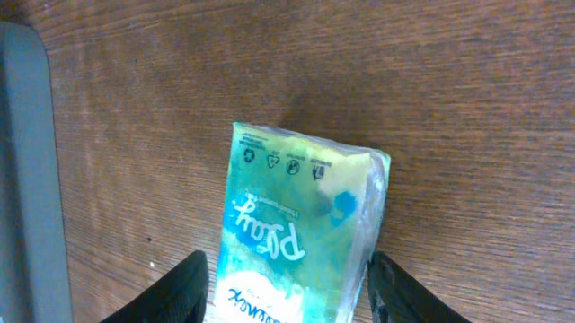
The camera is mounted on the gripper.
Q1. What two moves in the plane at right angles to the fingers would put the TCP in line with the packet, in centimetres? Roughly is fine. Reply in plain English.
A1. Pointing the fingers straight at the packet calls for a shift of 1 cm right and 3 cm up.

